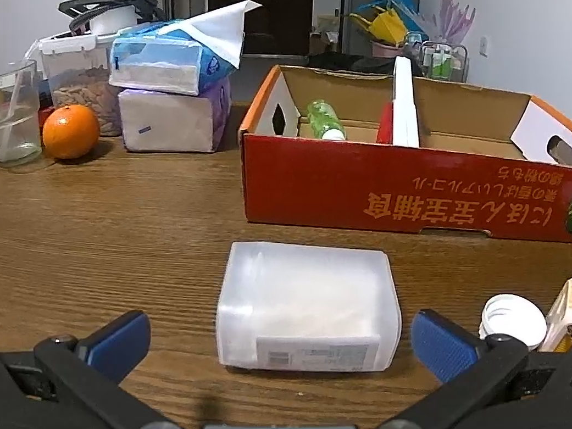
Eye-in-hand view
### Jaw opening for the cloudy plastic box?
That'd be about 8.2 cm.

